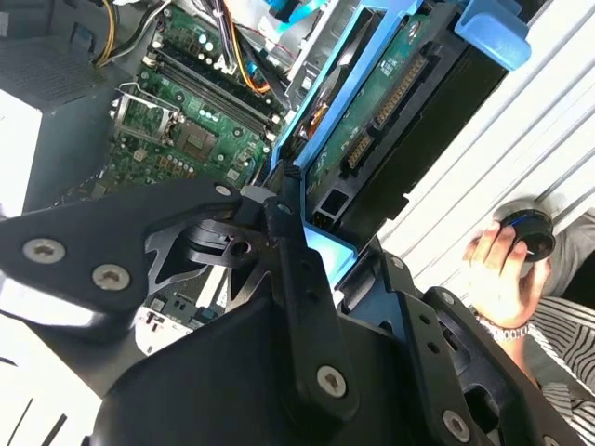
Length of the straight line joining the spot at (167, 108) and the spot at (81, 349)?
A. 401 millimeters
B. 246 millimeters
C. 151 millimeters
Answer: A
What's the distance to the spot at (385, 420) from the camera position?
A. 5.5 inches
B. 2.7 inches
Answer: B
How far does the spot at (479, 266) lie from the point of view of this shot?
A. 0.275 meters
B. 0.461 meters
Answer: B
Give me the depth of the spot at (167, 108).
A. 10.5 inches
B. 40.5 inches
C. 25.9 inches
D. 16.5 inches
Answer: D
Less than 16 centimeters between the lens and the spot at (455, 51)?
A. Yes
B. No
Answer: A
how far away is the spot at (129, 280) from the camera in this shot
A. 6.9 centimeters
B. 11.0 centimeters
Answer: A
